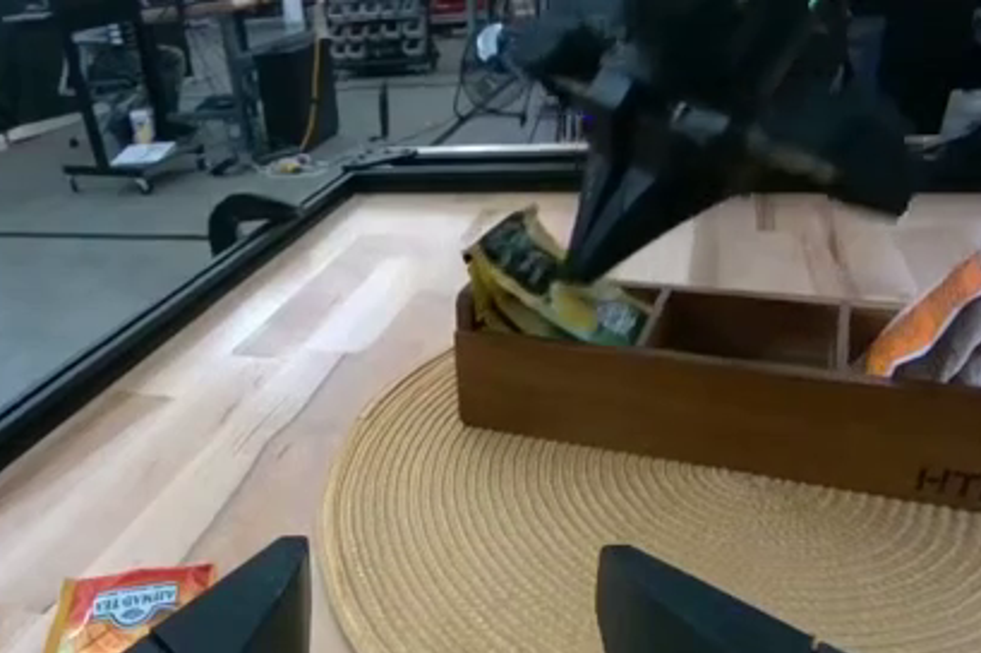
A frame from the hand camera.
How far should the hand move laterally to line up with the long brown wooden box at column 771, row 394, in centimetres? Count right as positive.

13.8

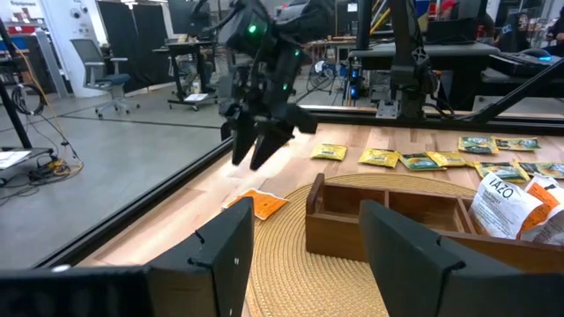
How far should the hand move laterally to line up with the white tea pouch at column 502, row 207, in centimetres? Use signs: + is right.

19.3

